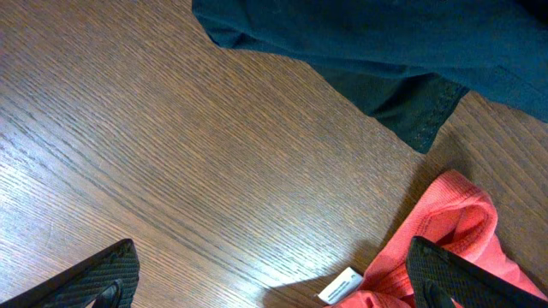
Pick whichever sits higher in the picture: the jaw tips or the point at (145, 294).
the jaw tips
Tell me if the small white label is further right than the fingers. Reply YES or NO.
YES
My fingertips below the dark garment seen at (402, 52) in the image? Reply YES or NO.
YES
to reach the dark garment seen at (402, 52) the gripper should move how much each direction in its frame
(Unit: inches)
right 1.9 inches, then up 2.4 inches, then forward 1.5 inches
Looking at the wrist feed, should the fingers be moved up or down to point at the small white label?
down
